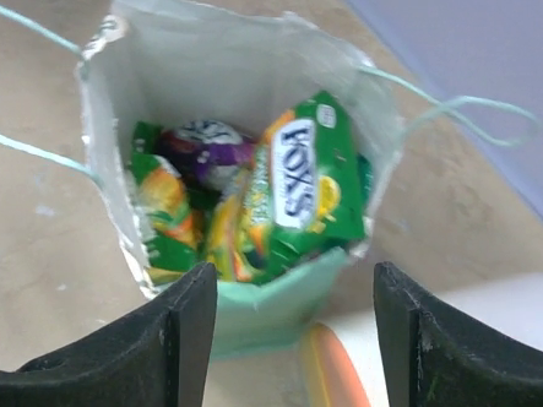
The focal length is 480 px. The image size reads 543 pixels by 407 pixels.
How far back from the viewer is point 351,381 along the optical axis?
0.25 metres

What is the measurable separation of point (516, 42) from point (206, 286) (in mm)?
472

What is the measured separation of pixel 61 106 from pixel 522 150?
536 millimetres

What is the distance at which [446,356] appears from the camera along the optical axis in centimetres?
7.6

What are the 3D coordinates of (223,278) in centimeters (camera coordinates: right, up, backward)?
(-3.1, -5.0, -32.0)

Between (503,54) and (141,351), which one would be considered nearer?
(141,351)

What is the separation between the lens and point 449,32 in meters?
0.55

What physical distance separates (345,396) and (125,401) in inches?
8.24

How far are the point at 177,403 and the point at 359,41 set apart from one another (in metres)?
0.60

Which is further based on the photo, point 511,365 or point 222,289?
point 222,289

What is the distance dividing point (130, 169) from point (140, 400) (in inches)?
11.30

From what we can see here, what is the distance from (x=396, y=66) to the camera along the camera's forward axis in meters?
0.62

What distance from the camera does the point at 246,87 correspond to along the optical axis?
1.249ft

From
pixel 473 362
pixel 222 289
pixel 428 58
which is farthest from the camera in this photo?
pixel 428 58

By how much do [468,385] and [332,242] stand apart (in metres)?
0.19

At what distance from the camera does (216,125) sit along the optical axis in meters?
0.43

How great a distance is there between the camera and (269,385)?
0.47 metres

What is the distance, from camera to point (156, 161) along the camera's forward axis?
1.191 ft

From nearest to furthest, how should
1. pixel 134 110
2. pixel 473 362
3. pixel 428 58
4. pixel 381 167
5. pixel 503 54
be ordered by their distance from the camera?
pixel 473 362, pixel 381 167, pixel 134 110, pixel 503 54, pixel 428 58

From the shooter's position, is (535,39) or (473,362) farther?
(535,39)

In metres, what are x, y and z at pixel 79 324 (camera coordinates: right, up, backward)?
(-0.191, -0.120, -0.483)

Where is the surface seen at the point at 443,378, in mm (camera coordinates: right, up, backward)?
(28, -29, -77)

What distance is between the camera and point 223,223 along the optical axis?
339 millimetres
